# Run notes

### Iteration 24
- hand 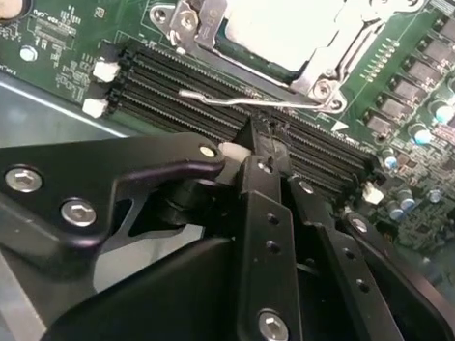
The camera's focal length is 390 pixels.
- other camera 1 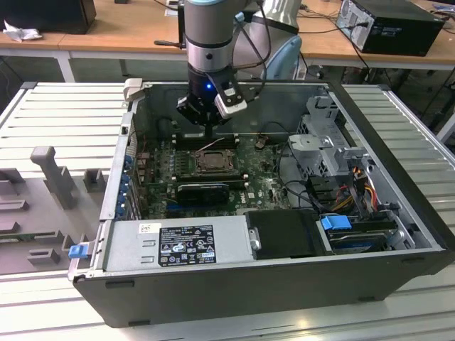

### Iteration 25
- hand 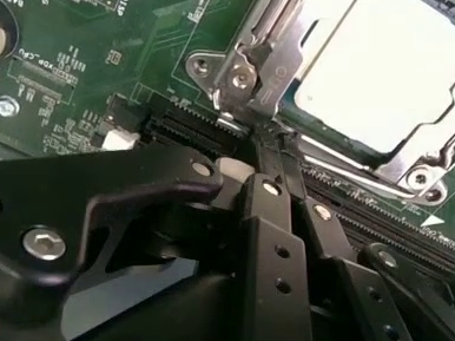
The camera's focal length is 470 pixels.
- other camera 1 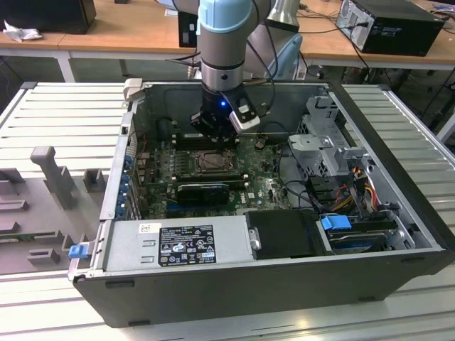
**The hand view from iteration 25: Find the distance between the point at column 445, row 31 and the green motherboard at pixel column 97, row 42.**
Looks like 10.3cm.

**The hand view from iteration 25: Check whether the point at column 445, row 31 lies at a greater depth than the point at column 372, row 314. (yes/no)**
Yes.

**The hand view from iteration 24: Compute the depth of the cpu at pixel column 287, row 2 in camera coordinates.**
It's roughly 15.6cm from the lens.

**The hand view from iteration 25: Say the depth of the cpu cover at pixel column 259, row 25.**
About 13.4cm.

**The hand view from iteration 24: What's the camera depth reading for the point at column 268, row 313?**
Roughly 6.5cm from the viewpoint.

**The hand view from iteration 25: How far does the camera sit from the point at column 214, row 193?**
10.9cm.

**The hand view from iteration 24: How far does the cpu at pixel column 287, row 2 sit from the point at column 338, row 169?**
I get 9.4cm.

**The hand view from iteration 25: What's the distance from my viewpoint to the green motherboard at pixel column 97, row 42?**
Maybe 14.8cm.

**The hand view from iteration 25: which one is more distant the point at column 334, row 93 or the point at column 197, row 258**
Probably the point at column 334, row 93.

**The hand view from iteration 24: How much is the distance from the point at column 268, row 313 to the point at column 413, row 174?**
17.5cm

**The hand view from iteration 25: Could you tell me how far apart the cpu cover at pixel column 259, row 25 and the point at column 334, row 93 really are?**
My estimate is 3.0cm.

